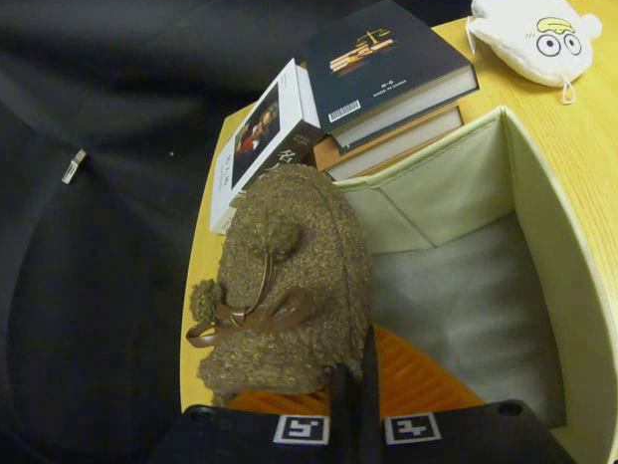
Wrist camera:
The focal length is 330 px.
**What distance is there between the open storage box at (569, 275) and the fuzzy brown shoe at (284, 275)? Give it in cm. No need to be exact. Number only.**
15

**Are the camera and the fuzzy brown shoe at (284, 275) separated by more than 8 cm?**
Yes

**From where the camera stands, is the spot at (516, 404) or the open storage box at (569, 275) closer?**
spot at (516, 404)

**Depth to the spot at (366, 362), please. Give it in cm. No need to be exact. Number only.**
11

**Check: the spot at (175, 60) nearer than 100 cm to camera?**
Yes

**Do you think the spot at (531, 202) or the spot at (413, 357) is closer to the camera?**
spot at (413, 357)

